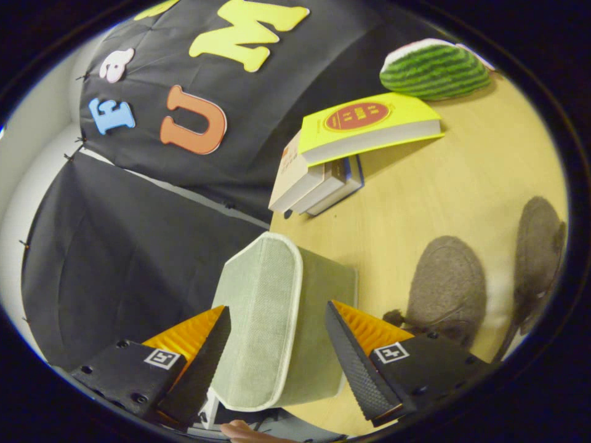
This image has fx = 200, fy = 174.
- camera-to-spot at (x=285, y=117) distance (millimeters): 602
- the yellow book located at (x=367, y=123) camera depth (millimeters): 305
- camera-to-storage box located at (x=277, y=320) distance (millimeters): 195
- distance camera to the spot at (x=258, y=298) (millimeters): 196
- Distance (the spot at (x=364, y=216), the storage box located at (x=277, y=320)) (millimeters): 262
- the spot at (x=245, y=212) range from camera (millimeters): 1095
